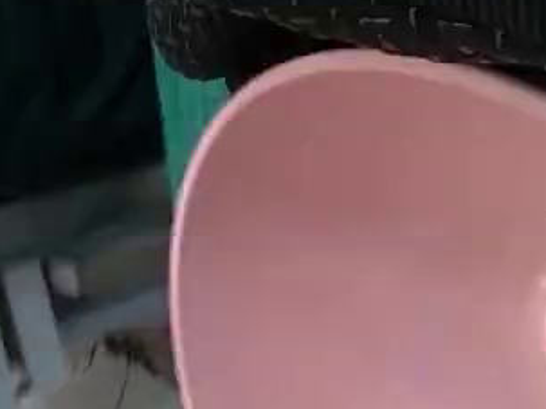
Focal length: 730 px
Please tell me the depth of the point at (501, 296) as seen from the camera.
About 5.5 inches from the camera.
What is the distance between the point at (474, 337) and the point at (341, 137), measured point to point?
I get 2.3 inches.
Looking at this photo, is the point at (341, 137) or the point at (474, 337) farther from where the picture was taken?
The point at (474, 337), I'd say.
What's the z-distance of the point at (218, 249) from the camera?
It's roughly 5.3 inches from the lens.
More than 9.4 inches between the camera and the point at (314, 245)? Answer yes or no.
no
distance camera the point at (217, 242)
Looks like 5.2 inches.
